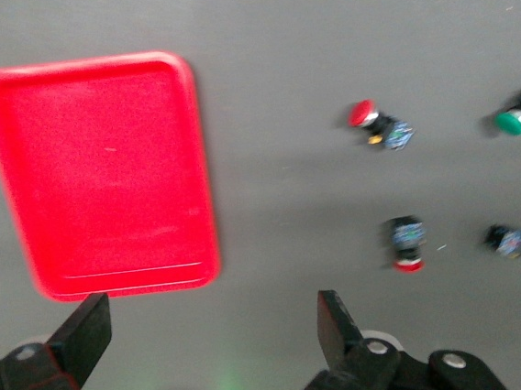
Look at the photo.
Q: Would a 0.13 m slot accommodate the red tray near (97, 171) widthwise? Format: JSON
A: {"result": false}
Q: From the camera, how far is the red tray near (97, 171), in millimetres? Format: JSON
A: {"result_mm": 493}
